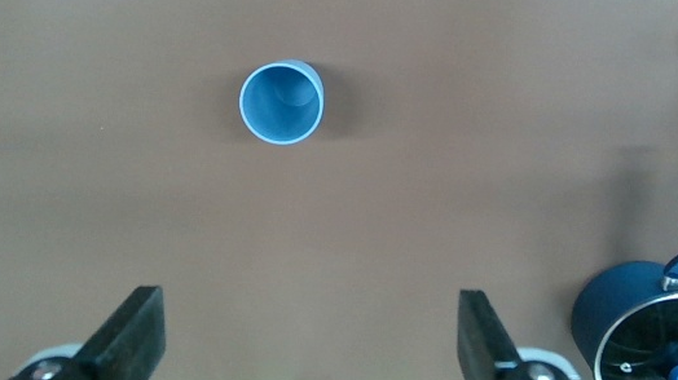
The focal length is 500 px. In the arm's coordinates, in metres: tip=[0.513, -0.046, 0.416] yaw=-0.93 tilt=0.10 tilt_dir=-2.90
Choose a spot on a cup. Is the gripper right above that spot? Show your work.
Cup: pixel (282, 102)
Going straight down, the gripper lands at: (350, 94)
Error right in the image ≈ -0.078 m
Error up in the image ≈ -0.009 m
Image right, in the arm's axes = (cos(yaw), sin(yaw)) = (cos(-0.93), sin(-0.93)) = (0.598, -0.802)
Image up, in the arm's axes = (-sin(yaw), cos(yaw)) = (0.802, 0.598)
Move = error right · image right + error up · image up = -0.078 · (0.598, -0.802) + (-0.009) · (0.802, 0.598) = (-0.054, 0.057) m
Target = tip + move = (0.513, -0.046) + (-0.054, 0.057) = (0.459, 0.011) m
Distance to move = √((-0.054)² + 0.057²) = 0.079 m
Lined up (within 0.02 m)? 0.079 ≥ 0.02, so no
